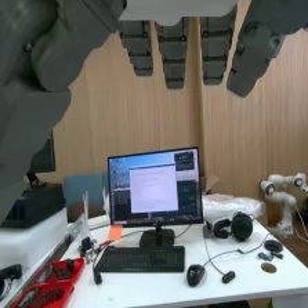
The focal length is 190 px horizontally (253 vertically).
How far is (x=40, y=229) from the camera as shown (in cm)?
110.6

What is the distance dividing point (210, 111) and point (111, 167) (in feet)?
5.68

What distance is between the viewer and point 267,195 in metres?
2.35

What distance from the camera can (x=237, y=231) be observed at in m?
1.00

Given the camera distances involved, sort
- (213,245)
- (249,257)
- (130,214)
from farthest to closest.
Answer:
(130,214) → (213,245) → (249,257)

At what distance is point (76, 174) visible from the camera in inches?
107.06

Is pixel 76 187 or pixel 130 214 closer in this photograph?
pixel 130 214

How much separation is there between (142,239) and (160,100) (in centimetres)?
179.8

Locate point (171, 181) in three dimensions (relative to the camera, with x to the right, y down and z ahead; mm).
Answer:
(101, 117, 1070)

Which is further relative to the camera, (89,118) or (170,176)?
(89,118)

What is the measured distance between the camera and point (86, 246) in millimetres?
1089

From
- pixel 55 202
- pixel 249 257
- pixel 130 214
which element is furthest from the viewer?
pixel 55 202

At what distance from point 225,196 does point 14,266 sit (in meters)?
1.24

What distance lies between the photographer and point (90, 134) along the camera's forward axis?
2.68 metres

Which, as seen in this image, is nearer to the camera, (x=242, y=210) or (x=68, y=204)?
(x=242, y=210)

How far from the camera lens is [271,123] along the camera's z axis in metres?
2.54

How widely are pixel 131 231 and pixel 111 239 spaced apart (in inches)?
7.78

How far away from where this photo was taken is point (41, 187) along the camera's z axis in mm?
1214

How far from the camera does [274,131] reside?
2552mm

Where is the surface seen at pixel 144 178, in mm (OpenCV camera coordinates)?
(-56, 108, 1100)

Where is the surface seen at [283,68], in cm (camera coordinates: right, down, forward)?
(174.5, -86.9, 249.4)

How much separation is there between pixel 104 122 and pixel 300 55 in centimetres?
274.1

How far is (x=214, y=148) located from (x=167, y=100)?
809 millimetres
